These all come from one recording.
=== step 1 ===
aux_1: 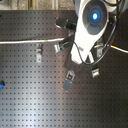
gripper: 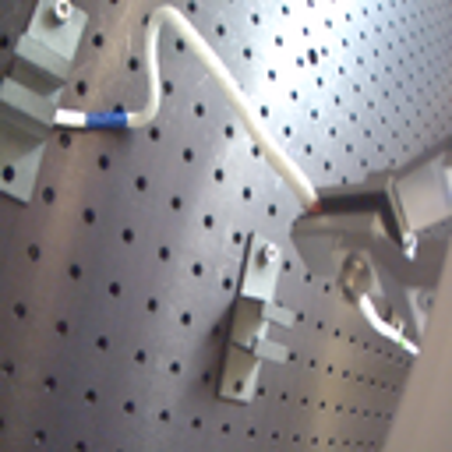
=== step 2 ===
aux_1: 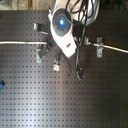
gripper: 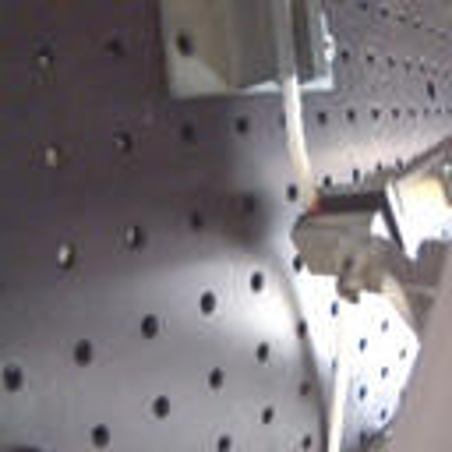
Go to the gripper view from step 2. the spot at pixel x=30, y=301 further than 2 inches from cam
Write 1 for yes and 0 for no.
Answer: 1
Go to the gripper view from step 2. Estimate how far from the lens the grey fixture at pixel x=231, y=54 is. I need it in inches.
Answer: 5.4 inches.
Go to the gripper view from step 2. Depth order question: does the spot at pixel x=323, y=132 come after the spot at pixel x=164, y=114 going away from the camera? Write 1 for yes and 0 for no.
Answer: 1
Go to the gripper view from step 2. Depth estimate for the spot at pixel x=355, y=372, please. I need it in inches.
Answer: 7.9 inches.
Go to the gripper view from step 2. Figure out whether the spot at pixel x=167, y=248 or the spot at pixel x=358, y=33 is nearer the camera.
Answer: The spot at pixel x=167, y=248.
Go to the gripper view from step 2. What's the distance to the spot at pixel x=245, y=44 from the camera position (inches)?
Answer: 5.1 inches.
